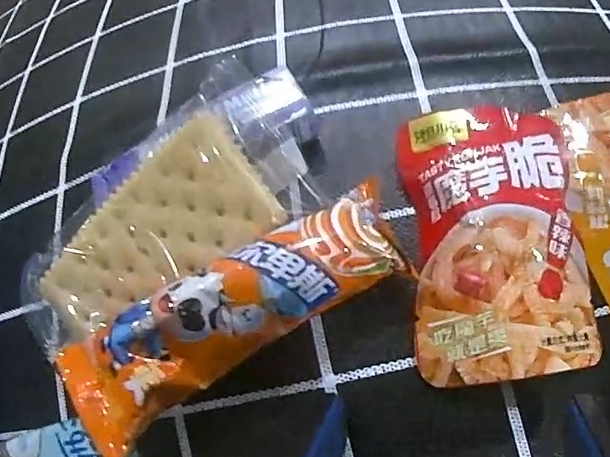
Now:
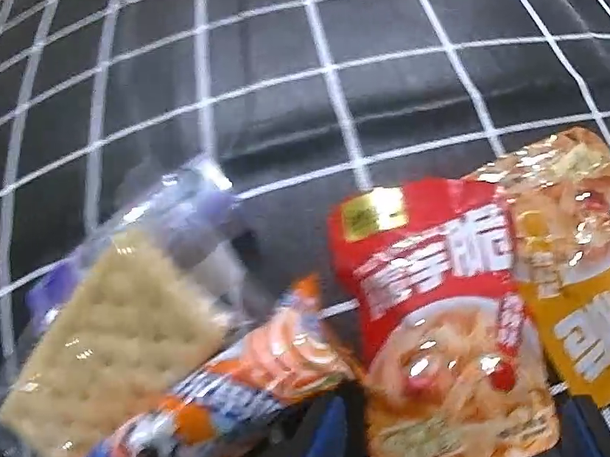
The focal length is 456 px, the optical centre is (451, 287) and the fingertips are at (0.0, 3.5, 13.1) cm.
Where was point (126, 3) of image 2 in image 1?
out of view
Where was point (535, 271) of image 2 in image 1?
[586, 203]
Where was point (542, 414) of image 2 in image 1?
[585, 331]
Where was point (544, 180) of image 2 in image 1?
[596, 127]
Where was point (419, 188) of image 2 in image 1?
[481, 112]
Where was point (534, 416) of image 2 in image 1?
[578, 332]
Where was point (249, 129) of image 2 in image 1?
[319, 60]
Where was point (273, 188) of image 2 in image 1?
[341, 107]
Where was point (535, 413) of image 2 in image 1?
[579, 329]
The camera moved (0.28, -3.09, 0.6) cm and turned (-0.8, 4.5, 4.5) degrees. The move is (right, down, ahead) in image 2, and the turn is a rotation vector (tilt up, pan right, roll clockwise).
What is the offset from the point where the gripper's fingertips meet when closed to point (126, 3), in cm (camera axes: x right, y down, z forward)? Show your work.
Same point in image 1: out of view, so can't triangulate
Depth by eye ≈ 15.7 cm
Right of the camera ≈ -17.1 cm
Down from the camera ≈ -15.0 cm
From the fingertips = (right, down, depth) - fingertips = (-17.1, -15.0, 15.7) - (0.0, 3.5, 13.1) = (-17.1, -18.5, 2.6) cm
Would the fingertips close on that exact spot? no
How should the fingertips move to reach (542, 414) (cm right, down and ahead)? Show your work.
Same point in image 1: (585, 331)
Lens distortion: small
Corrected for the turn = (585, 331) rotated by (0.8, -4.5, -4.5) degrees = (550, 315)
Shift in y = 315 - 414 = -99 px
Pixels from centre = 315 - 287 = 28 px
Depth = (focal length * move down - pixels from centre * move ahead) / shift = (456 * (-3.09) - 28 * 0.6) / (-99) = (-1409.04 - 16.8) / (-99) = -1425.84 / (-99) = 14.4 cm
Right of the camera ≈ 3.0 cm
Down from the camera ≈ 4.2 cm
From the fingertips = (right, down, depth) - fingertips = (3.0, 4.2, 14.4) - (0.0, 3.5, 13.1) = (3.0, 0.7, 1.3) cm
Would the fingertips close on that exact spot? maybe
